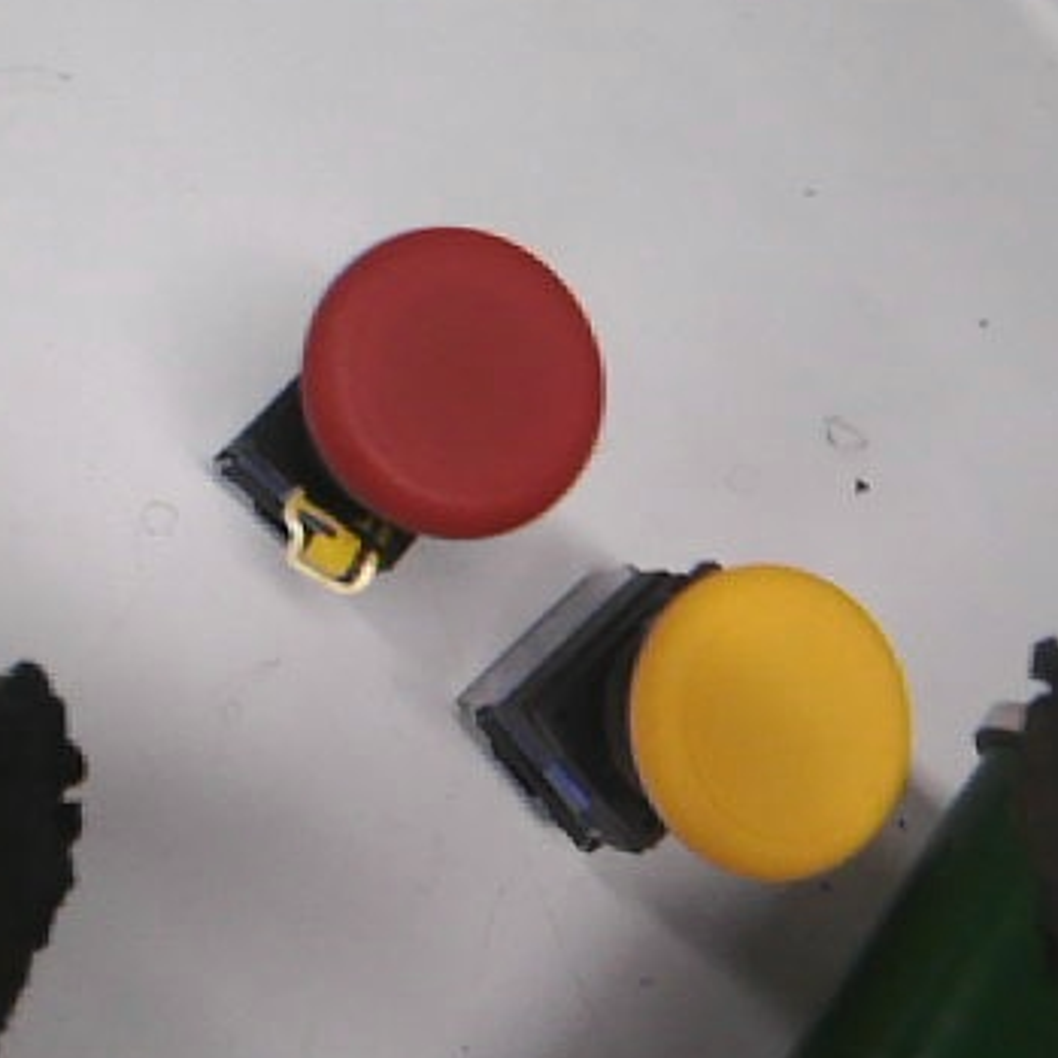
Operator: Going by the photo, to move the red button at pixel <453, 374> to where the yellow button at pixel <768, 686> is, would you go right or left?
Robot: right
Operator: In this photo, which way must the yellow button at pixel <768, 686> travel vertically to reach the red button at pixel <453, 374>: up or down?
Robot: up
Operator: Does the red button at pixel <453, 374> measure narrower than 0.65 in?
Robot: no
